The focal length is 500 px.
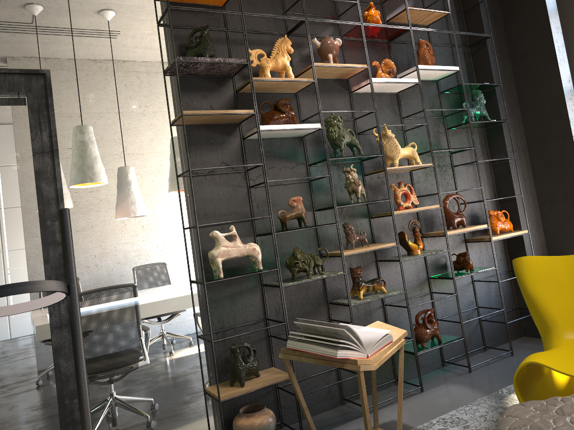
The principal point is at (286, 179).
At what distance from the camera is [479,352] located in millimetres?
4209

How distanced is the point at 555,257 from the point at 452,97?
186 centimetres

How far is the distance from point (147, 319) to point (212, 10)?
1978 mm

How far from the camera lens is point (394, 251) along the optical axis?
12.9ft

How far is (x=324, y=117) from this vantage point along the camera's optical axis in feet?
12.5

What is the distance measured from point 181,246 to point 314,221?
99 cm

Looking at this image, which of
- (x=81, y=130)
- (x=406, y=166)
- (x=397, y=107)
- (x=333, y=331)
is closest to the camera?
(x=333, y=331)

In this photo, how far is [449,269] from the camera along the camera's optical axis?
4.19 metres

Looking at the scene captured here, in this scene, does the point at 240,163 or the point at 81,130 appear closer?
the point at 81,130

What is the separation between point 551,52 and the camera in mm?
4359

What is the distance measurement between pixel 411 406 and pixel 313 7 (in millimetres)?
2999

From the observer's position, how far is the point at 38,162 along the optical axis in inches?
113

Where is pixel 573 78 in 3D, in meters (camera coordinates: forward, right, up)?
(4.23, 2.44, 0.86)

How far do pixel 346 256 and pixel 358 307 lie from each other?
1.79ft

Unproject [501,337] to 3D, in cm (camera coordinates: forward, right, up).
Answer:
(437, 189, -140)

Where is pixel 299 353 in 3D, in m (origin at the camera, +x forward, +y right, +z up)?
(2.78, 0.07, -0.98)

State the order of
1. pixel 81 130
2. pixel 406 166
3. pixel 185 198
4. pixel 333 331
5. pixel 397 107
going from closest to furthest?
pixel 333 331
pixel 81 130
pixel 185 198
pixel 406 166
pixel 397 107

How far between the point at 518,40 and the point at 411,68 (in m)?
1.16

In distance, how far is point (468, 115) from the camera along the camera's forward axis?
4184 mm

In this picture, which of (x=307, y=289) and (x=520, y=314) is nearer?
(x=307, y=289)

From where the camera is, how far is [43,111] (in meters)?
2.91

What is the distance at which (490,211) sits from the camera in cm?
430

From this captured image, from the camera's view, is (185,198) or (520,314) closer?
(185,198)
